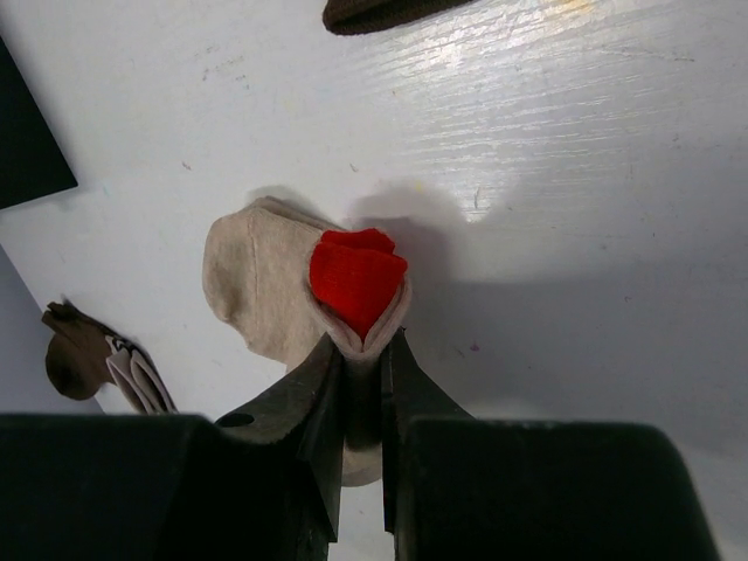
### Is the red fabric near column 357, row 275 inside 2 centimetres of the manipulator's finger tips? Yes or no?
no

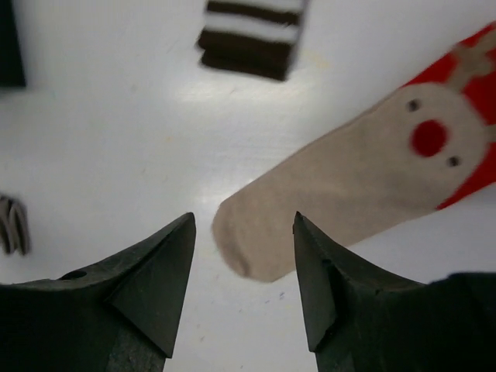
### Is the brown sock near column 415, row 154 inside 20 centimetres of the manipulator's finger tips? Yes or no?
yes

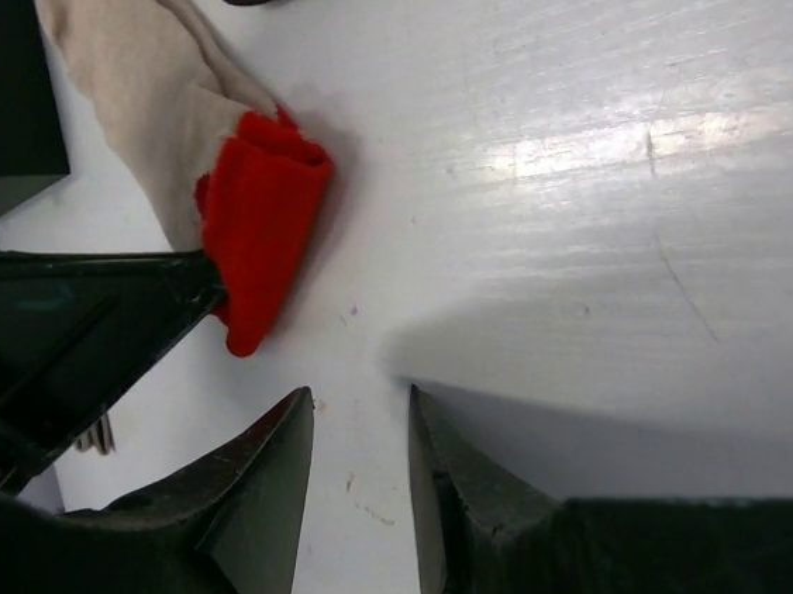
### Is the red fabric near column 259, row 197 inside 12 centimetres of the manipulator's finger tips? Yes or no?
yes

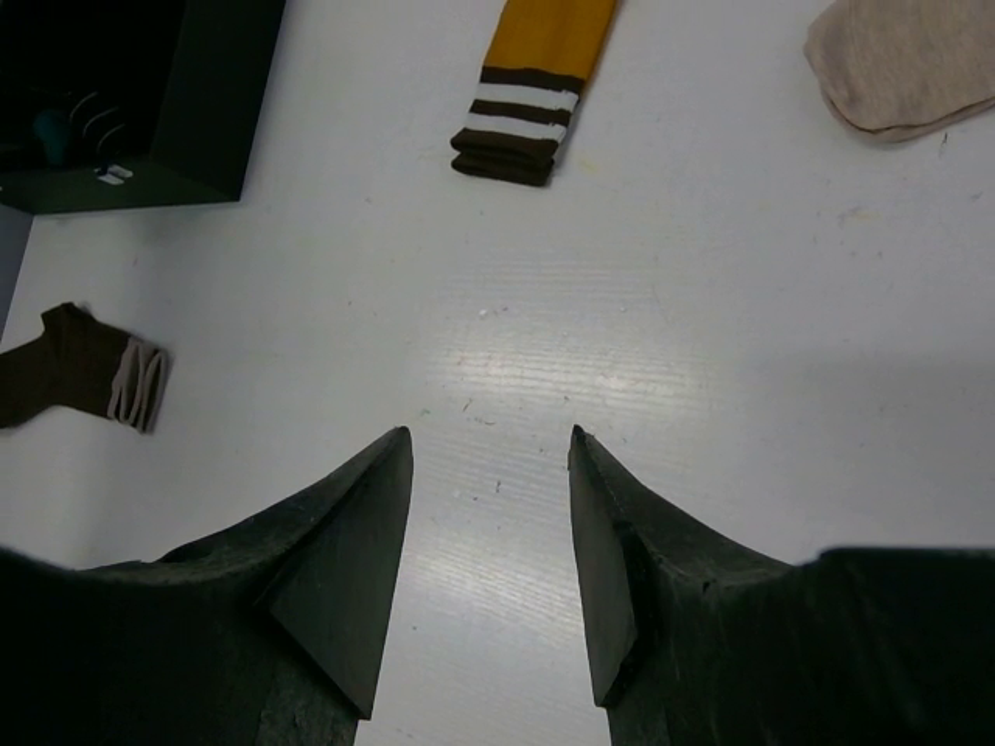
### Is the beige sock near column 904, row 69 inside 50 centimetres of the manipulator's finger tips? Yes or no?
yes

